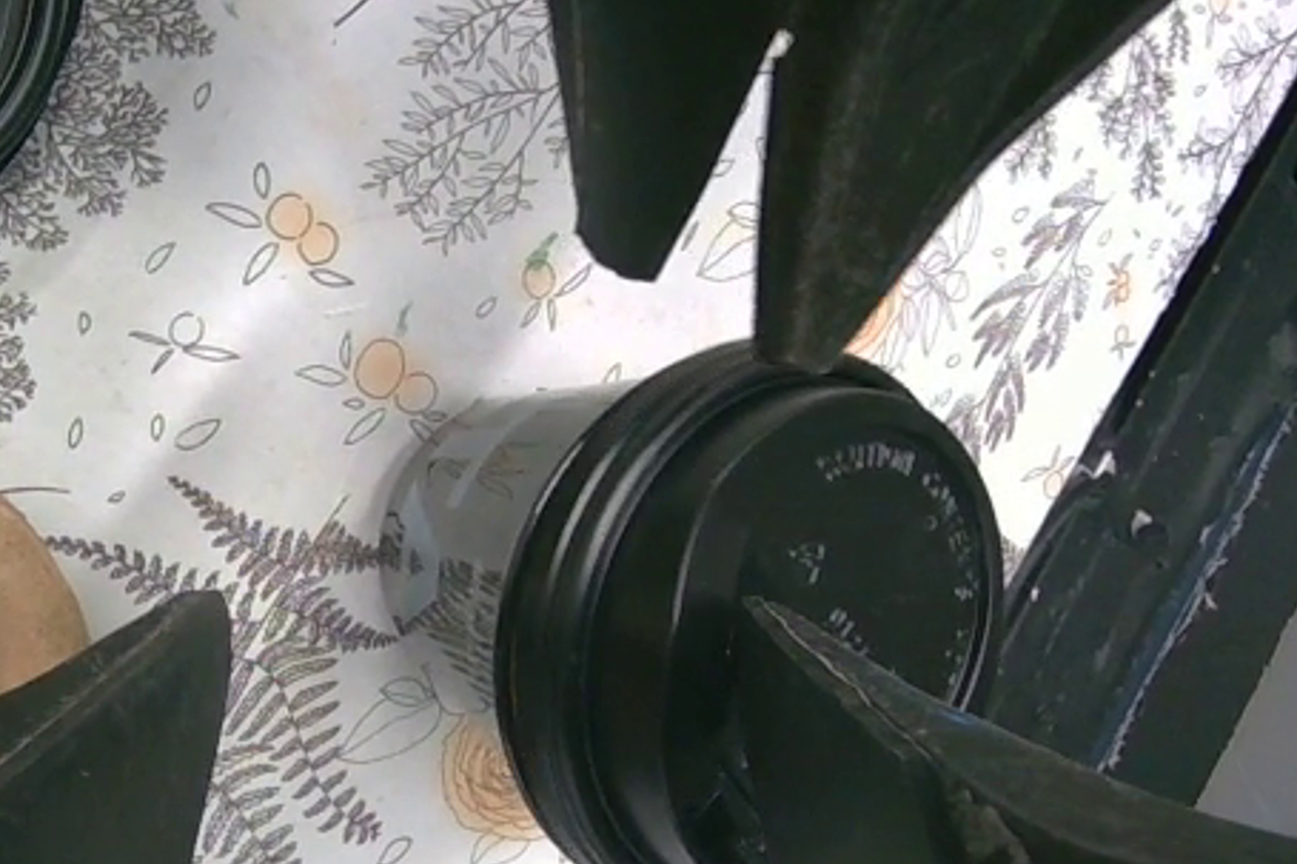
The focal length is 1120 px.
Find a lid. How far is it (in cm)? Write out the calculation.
Pixel: (736, 480)
Endpoints: (539, 818), (933, 418)
Size in pixels = √((933 - 539)² + (818 - 418)²) = 561 px
True size ≈ 8.2 cm
Depth = focal length × true size / size in pixels = 1120 × 8.2 / 561 = 16.4 cm
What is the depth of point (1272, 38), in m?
0.356
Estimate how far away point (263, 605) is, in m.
0.237
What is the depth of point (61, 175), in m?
0.211
